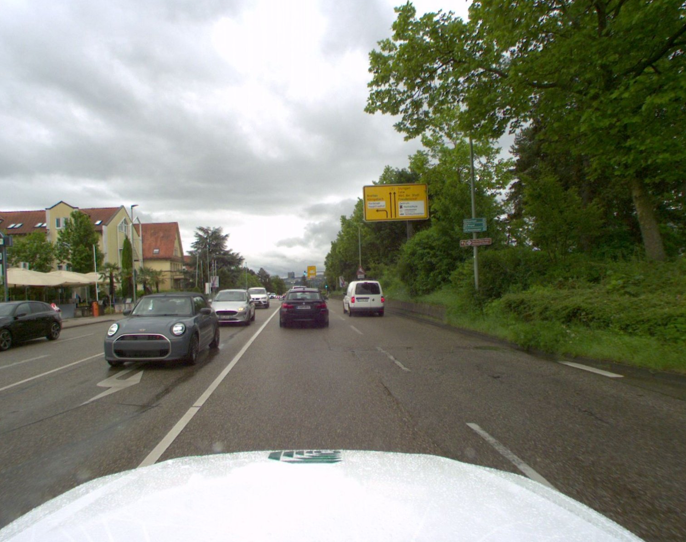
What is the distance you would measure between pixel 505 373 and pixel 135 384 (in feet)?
19.6

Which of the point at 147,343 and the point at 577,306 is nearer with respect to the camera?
the point at 147,343

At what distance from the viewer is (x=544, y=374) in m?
7.28

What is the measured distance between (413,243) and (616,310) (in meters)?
12.4

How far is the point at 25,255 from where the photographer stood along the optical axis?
47.1m

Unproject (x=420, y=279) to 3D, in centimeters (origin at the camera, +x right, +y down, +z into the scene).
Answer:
(370, 42, 2216)

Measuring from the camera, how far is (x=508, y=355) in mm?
9535

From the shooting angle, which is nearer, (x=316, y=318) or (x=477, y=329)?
(x=477, y=329)

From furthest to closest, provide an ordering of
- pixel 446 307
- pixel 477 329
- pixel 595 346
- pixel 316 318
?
pixel 446 307, pixel 316 318, pixel 477 329, pixel 595 346

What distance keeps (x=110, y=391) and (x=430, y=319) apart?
14160 millimetres

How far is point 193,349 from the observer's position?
28.0 ft

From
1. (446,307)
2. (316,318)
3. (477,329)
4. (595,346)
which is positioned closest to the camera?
(595,346)

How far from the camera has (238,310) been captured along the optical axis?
17009mm

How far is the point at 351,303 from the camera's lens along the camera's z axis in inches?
853

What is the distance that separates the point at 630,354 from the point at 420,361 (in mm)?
3492

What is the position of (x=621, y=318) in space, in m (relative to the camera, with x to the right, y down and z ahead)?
(5.37, 0.92, 9.21)

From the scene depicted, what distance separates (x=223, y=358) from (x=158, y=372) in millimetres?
1635

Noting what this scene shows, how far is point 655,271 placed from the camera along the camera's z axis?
35.0 ft

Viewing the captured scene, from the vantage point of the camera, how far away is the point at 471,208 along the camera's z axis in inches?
808

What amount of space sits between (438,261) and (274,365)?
14145 mm

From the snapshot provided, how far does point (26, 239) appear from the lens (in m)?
50.1

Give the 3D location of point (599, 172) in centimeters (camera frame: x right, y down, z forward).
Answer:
(648, -247, 1213)

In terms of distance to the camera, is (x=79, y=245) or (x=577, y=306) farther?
(x=79, y=245)
